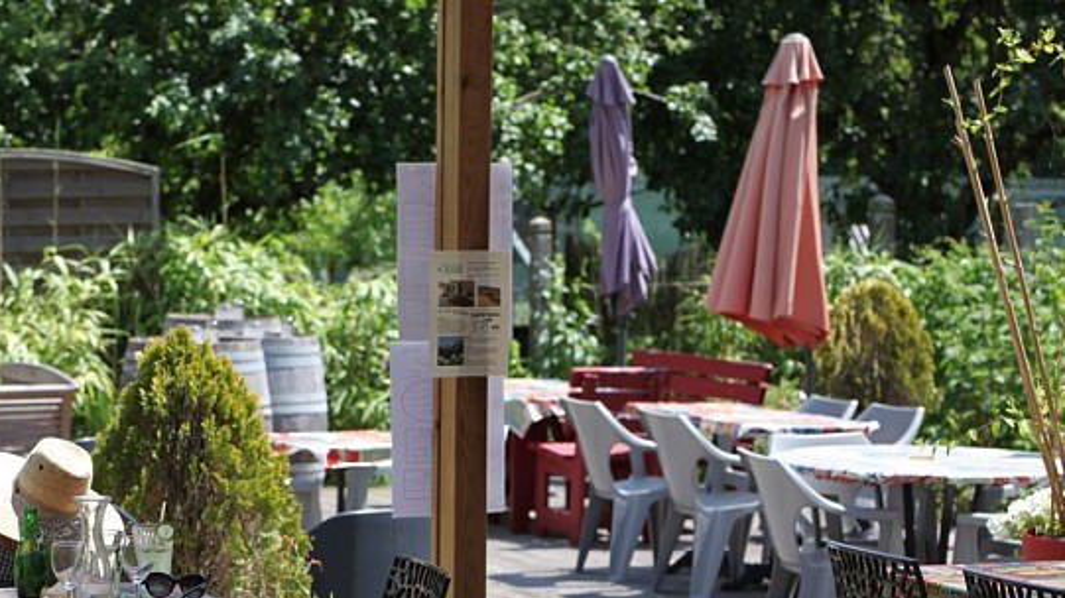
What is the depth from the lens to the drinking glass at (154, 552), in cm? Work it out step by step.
Edge pixels: (144, 523), (144, 576)
Real size across the line of sight: about 12.6 cm
Size in pixels = 576 - 523 = 53 px
Focal length: about 2370 px
Depth = focal length * real size / size in pixels = 2370 * 12.6 / 53 = 563.4 cm
